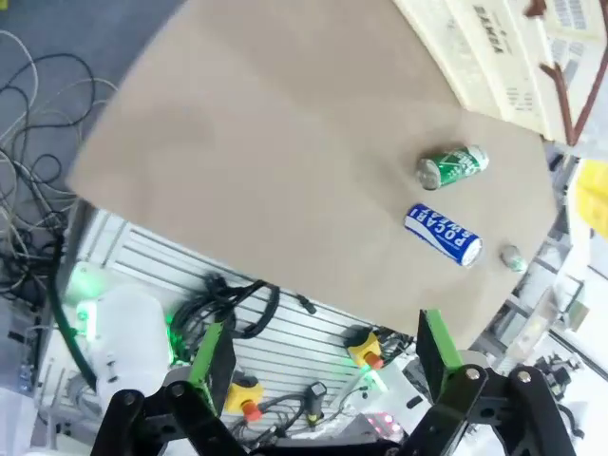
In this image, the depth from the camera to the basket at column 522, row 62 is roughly 12 in.
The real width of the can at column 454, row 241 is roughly 2 in.
